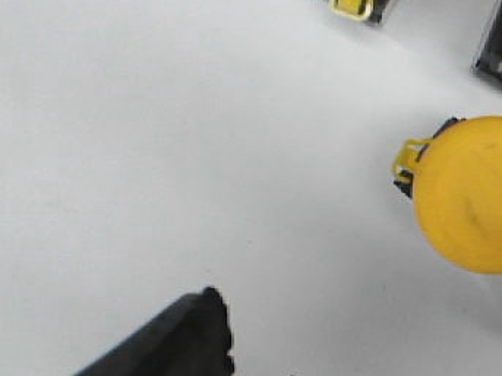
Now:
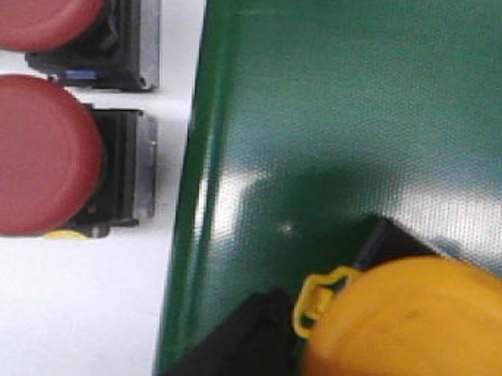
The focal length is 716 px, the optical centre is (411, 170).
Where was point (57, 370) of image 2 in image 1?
hidden
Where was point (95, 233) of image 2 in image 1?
out of view
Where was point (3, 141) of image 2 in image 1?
out of view
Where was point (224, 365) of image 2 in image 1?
on the gripper
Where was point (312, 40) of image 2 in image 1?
out of view
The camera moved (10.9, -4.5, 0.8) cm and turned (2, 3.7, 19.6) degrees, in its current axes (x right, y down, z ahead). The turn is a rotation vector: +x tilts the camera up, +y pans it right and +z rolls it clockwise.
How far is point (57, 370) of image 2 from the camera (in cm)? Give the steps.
In image 1: hidden, so can't triangulate
Depth by eye ≈ 23.5 cm
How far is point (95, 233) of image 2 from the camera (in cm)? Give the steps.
In image 1: out of view, so can't triangulate
Depth by eye ≈ 20.2 cm
